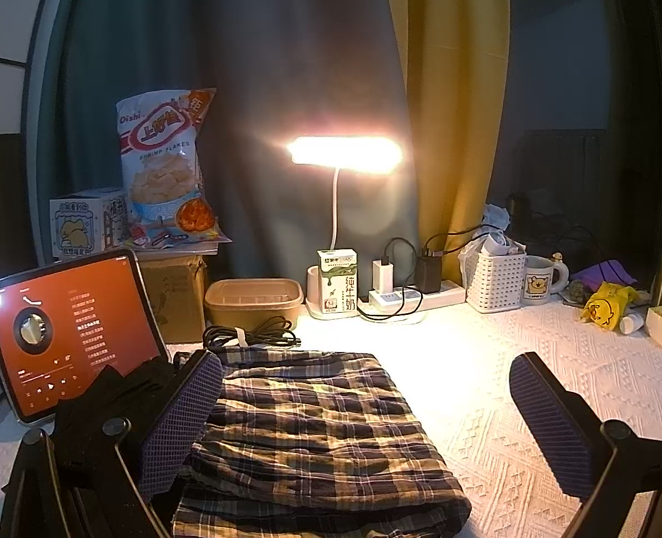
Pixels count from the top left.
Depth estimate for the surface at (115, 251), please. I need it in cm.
40.3 cm.
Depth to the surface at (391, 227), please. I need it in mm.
611 mm.
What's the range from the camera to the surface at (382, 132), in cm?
50.7 cm.
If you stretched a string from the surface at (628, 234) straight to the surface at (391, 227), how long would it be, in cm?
88.1 cm.
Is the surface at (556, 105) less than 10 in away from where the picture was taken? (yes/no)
No.
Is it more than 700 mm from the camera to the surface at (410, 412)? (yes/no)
No.
